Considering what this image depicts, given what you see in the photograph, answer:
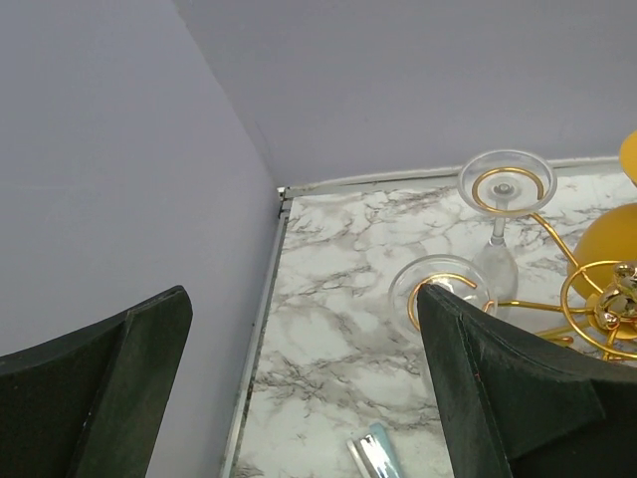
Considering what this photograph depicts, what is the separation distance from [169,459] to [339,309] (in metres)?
0.303

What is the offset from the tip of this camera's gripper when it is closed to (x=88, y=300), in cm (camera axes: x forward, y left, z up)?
(22.0, 21.6, -3.5)

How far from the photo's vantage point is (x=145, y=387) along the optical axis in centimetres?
11.0

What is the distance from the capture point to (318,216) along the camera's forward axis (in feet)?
2.404

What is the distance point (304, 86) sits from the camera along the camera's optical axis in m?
0.614

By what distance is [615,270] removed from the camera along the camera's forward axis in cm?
21.4

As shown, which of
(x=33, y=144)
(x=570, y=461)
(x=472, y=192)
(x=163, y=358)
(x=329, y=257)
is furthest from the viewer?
(x=329, y=257)

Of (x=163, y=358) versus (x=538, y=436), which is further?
(x=163, y=358)

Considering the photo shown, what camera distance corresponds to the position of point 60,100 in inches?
13.91

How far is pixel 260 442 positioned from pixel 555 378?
1.801 ft

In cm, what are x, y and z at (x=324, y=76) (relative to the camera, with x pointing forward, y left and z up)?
(59.6, -0.4, 25.8)

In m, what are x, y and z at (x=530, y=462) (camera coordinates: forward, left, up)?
(0.073, -0.039, -0.041)

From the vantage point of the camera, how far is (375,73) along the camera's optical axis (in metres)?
0.582

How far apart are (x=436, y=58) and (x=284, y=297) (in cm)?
43.2

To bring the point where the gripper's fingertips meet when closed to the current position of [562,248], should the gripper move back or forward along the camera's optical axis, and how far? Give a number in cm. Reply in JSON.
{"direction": "forward", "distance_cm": 11.6}

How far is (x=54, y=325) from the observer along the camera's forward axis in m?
0.336

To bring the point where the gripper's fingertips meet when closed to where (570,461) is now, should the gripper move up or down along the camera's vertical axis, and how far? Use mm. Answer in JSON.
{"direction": "down", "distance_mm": 17}

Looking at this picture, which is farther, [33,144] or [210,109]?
[210,109]

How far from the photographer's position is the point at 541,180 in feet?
0.947

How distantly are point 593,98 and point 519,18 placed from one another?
0.597ft

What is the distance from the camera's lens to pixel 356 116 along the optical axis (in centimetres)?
65.1

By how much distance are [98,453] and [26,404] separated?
0.028 meters

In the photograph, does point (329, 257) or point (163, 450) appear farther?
point (329, 257)

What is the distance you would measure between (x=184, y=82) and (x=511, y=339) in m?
0.558

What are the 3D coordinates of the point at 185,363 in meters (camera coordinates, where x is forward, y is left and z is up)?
(0.504, 0.177, -0.155)

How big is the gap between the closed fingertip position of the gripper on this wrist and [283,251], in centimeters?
56.4

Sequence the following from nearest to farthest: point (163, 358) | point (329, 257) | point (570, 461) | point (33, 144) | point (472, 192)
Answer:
point (570, 461) → point (163, 358) → point (472, 192) → point (33, 144) → point (329, 257)
